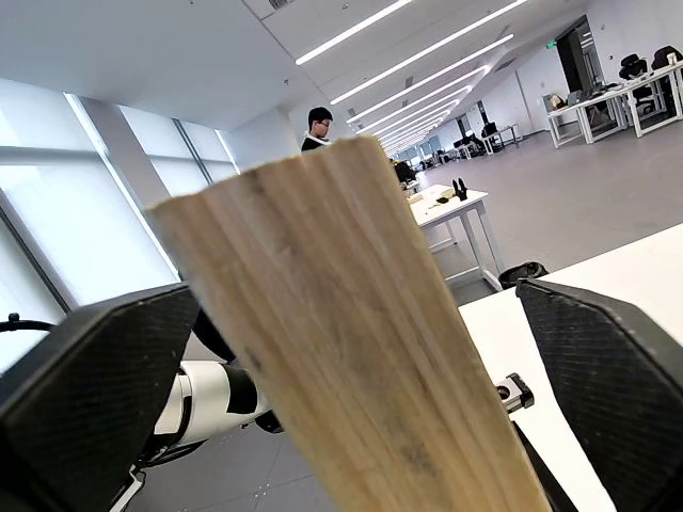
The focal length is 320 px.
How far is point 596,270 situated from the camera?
2.051ft

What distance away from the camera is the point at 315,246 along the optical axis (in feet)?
0.240

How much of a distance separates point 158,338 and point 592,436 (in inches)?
3.96

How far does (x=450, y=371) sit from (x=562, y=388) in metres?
0.029

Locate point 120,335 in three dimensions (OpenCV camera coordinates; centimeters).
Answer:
(-4.6, 1.3, 6.4)

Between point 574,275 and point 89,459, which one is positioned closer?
point 89,459

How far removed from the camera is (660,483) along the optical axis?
0.055 meters

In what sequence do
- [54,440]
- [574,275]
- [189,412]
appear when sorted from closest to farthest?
[54,440]
[189,412]
[574,275]

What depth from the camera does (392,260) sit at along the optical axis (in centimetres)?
7.7

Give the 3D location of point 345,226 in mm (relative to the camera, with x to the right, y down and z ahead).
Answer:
(-2, -10, 74)

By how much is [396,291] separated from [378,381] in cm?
2.2

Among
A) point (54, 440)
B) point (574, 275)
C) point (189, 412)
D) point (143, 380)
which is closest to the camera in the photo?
point (54, 440)

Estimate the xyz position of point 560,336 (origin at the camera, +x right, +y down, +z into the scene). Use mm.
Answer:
(51, 16, 80)

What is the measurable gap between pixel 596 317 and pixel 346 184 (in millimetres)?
60

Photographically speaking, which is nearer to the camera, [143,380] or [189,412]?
[143,380]

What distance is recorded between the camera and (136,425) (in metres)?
0.067

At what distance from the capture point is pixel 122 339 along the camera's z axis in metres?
0.064

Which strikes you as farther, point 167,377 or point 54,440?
point 167,377

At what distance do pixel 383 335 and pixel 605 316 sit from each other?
0.045m

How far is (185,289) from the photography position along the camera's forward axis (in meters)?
0.086

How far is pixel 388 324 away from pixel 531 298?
0.146ft

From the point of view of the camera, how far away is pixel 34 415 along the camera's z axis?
1.83 inches

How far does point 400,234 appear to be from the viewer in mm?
77
